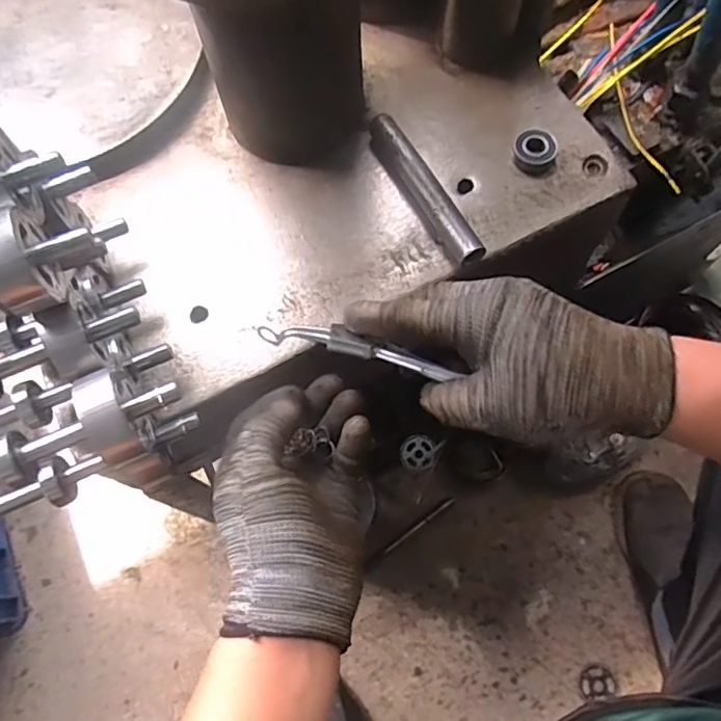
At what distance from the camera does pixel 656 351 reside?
11.73 inches

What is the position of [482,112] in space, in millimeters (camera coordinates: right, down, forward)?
(101, -205, 491)

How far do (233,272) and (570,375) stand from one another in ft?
0.861

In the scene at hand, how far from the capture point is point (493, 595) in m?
0.762

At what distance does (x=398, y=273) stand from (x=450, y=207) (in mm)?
61

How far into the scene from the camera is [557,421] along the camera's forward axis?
0.979ft

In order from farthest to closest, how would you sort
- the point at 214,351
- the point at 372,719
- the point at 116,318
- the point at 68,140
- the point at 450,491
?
the point at 450,491 → the point at 372,719 → the point at 68,140 → the point at 214,351 → the point at 116,318

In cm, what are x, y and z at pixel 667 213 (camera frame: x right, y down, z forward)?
(35.3, -16.9, 68.2)

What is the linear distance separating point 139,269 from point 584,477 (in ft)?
2.010

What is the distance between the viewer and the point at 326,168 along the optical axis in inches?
18.69

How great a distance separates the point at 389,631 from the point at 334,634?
0.496 meters

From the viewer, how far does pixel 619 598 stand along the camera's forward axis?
0.757 metres

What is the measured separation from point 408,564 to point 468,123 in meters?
0.574

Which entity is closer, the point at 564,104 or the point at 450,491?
the point at 564,104

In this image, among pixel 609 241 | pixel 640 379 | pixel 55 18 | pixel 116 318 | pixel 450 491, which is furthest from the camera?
pixel 450 491

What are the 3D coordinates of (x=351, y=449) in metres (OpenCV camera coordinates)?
(-0.005, 0.054, 0.363)

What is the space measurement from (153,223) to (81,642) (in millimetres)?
590

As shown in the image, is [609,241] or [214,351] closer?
[214,351]

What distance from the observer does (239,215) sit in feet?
1.525

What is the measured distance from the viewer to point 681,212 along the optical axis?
2.229 ft

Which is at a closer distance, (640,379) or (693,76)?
(640,379)

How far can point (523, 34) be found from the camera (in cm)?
49.5

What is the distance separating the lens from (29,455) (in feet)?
1.035
